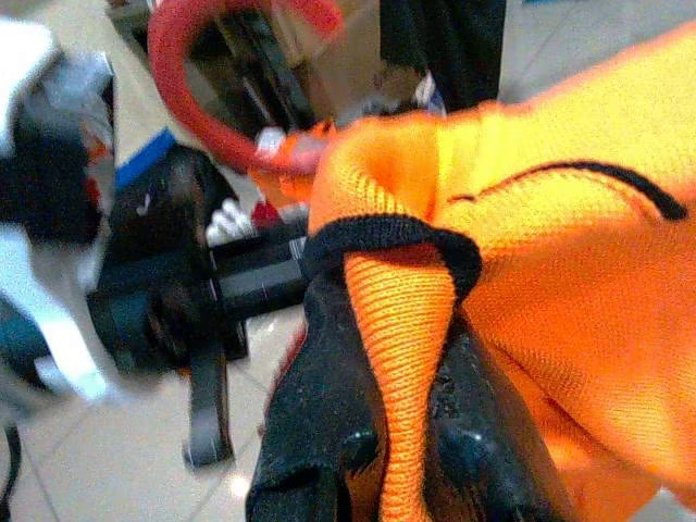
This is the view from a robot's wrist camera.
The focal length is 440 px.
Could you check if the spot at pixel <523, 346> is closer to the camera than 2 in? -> nope
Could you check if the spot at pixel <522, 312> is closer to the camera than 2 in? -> nope
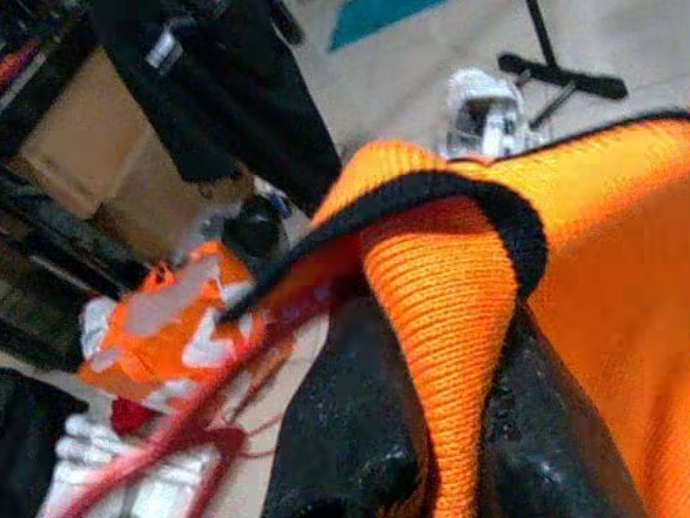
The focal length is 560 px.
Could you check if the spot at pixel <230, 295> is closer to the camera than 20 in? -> nope
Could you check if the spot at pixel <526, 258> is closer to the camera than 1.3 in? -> nope
